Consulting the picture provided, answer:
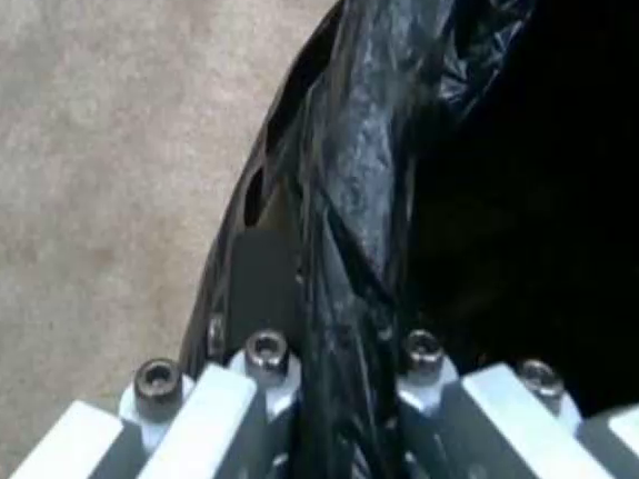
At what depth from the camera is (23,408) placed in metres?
0.38

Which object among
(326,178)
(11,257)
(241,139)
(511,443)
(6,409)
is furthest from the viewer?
(241,139)

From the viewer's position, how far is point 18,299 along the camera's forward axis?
1.343 ft

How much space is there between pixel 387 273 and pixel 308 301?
0.01 m

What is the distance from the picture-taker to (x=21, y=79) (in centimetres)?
49.7

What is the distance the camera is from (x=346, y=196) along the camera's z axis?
10.4 cm

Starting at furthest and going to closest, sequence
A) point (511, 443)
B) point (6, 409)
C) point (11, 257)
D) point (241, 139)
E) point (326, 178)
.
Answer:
1. point (241, 139)
2. point (11, 257)
3. point (6, 409)
4. point (326, 178)
5. point (511, 443)

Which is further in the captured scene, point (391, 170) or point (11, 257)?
point (11, 257)

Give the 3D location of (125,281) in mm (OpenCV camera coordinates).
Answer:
(-165, 27, 449)

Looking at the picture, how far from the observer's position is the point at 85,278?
1.433ft

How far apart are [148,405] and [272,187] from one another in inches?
2.35

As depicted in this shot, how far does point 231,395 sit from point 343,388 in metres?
0.02

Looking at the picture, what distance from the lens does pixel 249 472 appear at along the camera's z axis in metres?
0.09

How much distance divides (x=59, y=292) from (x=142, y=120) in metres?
0.16

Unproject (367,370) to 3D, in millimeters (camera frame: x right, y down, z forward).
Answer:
(8, 17, 97)

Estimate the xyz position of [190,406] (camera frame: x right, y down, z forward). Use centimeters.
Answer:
(-2.0, 1.9, 8.3)

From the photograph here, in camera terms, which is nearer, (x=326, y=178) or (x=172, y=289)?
(x=326, y=178)

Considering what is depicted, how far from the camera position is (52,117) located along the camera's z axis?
0.49m

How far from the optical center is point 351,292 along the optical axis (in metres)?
0.10

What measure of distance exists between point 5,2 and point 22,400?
332 mm

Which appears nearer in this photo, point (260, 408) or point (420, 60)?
point (260, 408)

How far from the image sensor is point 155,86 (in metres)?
0.55

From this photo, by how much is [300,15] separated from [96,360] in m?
0.42
